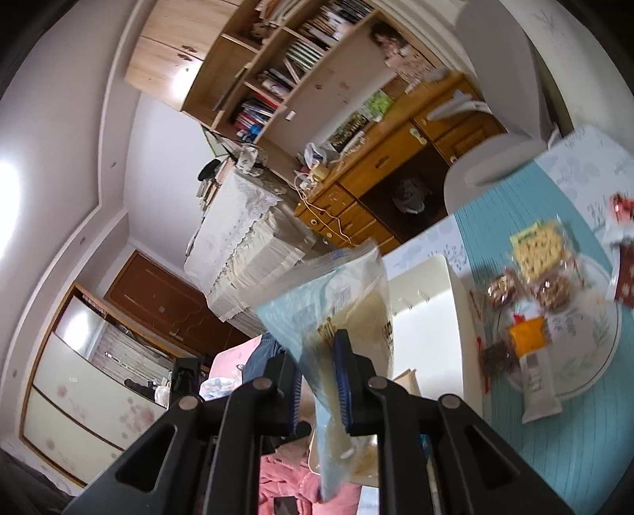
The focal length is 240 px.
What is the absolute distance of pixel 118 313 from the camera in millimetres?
2405

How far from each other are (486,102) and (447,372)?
3.083 ft

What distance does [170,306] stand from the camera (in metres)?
2.944

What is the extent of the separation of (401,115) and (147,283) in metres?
3.536

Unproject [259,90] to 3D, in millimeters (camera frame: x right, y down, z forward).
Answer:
(-322, -1004, 1027)

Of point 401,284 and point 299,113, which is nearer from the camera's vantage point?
point 401,284

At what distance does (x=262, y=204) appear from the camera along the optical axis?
57.63 inches

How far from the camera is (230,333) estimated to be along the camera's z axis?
3.291 m

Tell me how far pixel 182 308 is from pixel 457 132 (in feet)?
11.705

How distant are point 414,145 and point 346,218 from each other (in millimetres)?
558

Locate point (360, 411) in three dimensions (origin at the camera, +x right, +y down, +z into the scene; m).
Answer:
(0.014, 0.045, 0.068)

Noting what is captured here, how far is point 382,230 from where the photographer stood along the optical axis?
133.8cm

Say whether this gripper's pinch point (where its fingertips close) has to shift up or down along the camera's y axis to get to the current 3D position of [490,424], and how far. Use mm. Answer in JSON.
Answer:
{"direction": "down", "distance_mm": 151}

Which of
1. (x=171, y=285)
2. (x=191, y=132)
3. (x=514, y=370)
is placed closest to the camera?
(x=514, y=370)

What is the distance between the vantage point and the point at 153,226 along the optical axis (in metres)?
2.528

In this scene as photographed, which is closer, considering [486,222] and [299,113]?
[486,222]

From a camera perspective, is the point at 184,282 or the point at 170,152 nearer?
the point at 170,152

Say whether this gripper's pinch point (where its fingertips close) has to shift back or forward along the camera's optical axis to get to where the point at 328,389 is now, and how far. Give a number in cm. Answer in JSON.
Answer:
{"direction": "back", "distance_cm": 2.3}

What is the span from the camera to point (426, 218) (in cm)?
147.0

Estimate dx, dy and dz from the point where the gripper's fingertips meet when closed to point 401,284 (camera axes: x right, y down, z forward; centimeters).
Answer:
(13.8, -1.7, 26.2)

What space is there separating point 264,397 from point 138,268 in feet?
12.383

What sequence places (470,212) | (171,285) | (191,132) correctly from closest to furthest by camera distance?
(470,212) → (191,132) → (171,285)

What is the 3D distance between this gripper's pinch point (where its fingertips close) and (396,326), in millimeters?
345

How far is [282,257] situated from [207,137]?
0.957 m

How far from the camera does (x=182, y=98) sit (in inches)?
41.11

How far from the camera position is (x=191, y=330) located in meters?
3.007

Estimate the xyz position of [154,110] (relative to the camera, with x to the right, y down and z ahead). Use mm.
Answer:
(-1426, -1416, 1387)
